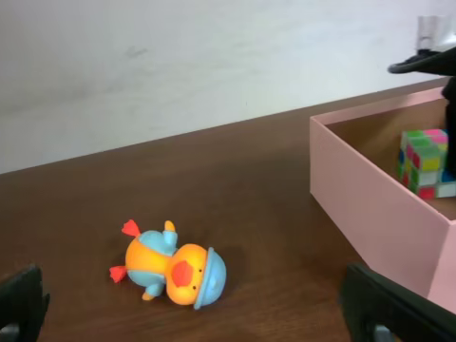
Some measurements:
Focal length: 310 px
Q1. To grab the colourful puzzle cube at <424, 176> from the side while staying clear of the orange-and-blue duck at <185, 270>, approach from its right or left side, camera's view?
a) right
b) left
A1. a

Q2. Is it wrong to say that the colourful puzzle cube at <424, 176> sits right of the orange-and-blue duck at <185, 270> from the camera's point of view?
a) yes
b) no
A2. b

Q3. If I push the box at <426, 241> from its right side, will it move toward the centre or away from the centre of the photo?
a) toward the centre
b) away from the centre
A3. a

